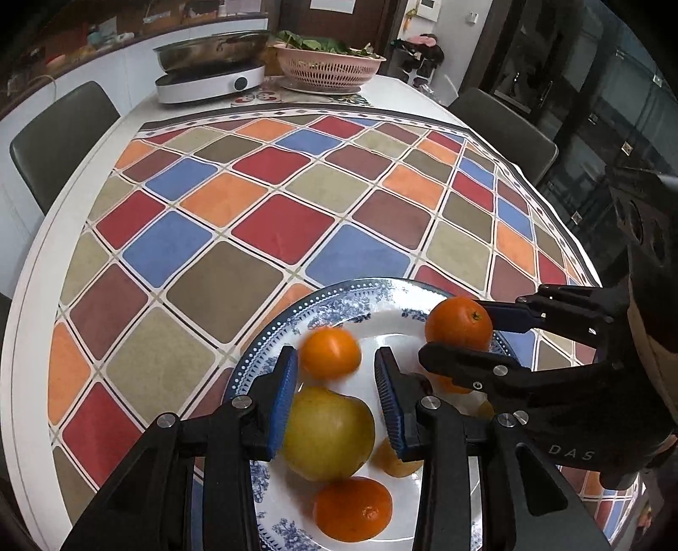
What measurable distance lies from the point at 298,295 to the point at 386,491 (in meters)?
0.137

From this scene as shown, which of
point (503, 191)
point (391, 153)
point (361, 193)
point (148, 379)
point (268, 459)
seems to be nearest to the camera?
point (268, 459)

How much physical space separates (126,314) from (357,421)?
0.580 ft

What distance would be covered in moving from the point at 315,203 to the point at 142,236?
168 mm

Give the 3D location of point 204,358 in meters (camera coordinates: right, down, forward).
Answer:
(-0.084, 0.045, 0.147)

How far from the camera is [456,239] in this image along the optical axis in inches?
9.69

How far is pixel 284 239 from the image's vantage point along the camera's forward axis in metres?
0.208

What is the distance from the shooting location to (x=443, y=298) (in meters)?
0.185

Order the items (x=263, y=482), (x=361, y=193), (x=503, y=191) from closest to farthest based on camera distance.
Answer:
(x=263, y=482) → (x=361, y=193) → (x=503, y=191)

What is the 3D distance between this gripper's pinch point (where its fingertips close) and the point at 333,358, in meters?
0.010

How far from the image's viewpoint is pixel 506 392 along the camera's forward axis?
8.2 centimetres

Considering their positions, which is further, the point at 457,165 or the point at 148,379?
the point at 457,165

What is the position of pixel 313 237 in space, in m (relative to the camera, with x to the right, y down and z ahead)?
(-0.019, -0.042, 0.214)

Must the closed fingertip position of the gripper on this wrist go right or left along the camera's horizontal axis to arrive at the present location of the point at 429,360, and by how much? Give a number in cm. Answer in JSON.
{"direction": "right", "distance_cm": 4.9}

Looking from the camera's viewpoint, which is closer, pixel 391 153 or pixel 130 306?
pixel 130 306

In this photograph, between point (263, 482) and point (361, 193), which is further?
point (361, 193)

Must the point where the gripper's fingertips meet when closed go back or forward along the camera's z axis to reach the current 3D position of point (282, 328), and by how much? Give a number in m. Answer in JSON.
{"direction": "forward", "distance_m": 0.023}

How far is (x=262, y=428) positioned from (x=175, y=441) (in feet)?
0.092

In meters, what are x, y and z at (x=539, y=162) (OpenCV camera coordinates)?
(0.489, -0.303, 0.427)

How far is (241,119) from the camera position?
1.083ft

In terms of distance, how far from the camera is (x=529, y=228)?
305 millimetres

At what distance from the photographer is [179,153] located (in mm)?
262

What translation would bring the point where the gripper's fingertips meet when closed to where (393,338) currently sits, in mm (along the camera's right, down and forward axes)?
(39, -1, 40)

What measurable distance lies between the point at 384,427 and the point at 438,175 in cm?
31.8

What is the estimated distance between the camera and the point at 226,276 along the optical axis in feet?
0.594

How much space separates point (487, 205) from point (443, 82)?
179.1cm

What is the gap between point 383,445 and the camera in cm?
13.2
